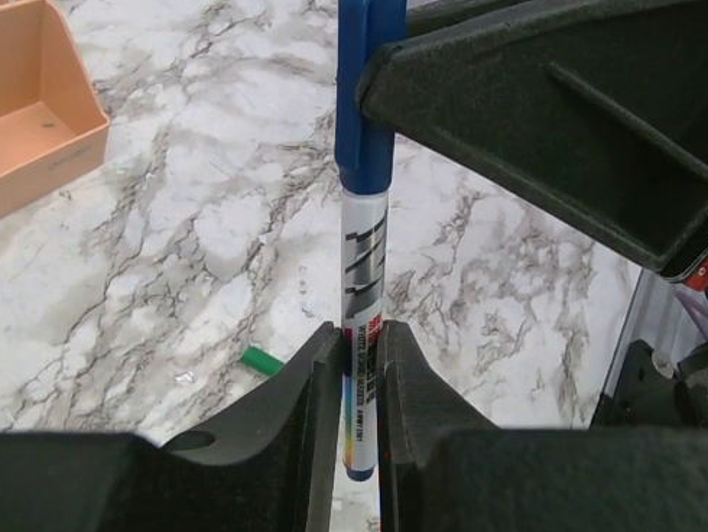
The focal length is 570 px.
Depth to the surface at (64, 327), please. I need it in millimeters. 338
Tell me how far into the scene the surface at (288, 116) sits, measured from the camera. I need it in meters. 0.503
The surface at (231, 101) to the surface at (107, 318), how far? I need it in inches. 8.6
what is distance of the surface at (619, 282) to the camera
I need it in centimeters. 60.4
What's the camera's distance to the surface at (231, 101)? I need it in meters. 0.481
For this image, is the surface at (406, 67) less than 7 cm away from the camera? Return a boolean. False
